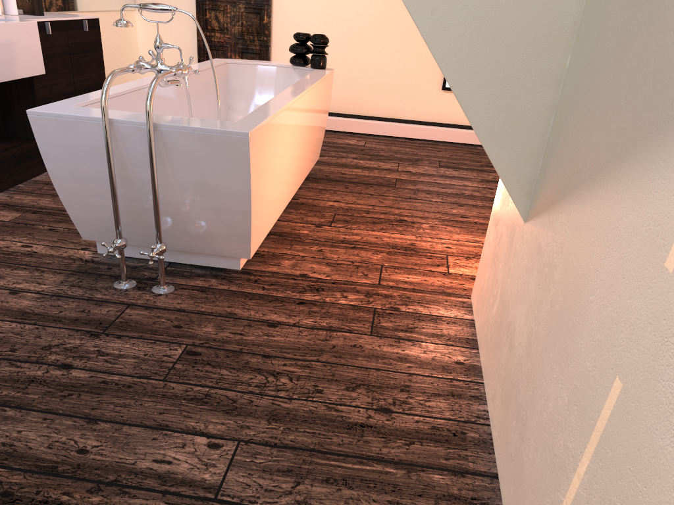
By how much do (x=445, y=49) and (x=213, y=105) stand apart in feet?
8.14

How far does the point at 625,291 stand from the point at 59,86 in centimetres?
360

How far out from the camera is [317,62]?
3.74m

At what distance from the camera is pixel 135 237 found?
7.88 feet

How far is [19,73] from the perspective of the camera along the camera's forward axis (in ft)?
10.0

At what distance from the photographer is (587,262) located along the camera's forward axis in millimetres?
1085

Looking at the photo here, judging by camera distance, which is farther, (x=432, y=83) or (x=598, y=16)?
(x=432, y=83)

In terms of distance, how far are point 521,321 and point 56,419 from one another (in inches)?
50.6

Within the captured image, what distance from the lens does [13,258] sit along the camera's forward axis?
246 centimetres

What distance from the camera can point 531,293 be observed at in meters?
1.46

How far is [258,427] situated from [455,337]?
85 cm

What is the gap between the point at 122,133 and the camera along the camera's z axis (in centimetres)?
205

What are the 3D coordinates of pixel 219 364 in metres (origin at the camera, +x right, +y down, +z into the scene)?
(-0.38, 0.29, 1.89)

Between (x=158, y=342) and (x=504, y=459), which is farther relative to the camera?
(x=158, y=342)

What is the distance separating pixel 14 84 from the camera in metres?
3.32

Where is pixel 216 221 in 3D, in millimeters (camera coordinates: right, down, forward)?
(-468, -212, 2262)

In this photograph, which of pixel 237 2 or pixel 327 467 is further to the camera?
pixel 237 2

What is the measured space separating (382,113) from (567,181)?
4171mm

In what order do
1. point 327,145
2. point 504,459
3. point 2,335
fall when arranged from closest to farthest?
point 504,459, point 2,335, point 327,145

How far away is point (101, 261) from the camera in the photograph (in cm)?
250

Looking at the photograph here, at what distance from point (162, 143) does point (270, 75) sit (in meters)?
2.05

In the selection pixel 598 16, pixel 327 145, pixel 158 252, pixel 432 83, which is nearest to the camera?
pixel 598 16

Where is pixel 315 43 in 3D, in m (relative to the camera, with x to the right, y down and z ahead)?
(-0.14, -1.47, 3.70)
